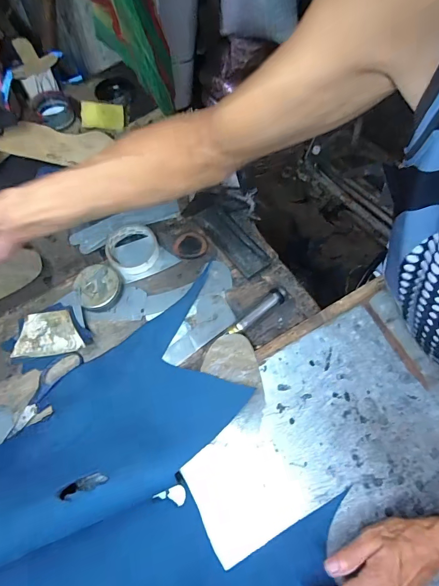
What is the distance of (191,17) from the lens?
1541mm

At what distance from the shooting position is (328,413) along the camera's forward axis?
0.46m

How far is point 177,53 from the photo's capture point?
1614mm

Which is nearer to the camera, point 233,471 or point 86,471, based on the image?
point 86,471

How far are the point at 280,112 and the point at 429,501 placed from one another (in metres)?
0.48

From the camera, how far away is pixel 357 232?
1619mm

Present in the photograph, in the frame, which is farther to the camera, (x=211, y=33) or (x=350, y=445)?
(x=211, y=33)

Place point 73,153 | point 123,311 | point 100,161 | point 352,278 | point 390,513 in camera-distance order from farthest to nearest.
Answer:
1. point 352,278
2. point 73,153
3. point 123,311
4. point 390,513
5. point 100,161

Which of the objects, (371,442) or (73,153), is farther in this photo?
(73,153)

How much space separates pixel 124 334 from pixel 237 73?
1565 millimetres

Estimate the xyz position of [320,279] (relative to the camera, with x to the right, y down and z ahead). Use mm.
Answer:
(476, -63, 1597)

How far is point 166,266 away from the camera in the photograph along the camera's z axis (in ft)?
1.88

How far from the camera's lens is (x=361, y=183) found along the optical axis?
1.61m

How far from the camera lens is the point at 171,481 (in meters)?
0.41

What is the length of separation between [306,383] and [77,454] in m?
0.31

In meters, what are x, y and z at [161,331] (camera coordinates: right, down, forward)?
(-0.092, 0.060, 0.534)

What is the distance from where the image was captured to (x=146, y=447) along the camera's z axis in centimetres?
42.3

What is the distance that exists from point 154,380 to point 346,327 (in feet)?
0.95

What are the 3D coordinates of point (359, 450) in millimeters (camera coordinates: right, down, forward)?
(182, 205, 443)

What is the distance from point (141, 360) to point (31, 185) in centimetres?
27.8

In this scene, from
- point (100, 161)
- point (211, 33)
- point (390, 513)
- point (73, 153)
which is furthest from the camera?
point (211, 33)

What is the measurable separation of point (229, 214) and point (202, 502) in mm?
448

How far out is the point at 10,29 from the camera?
891mm
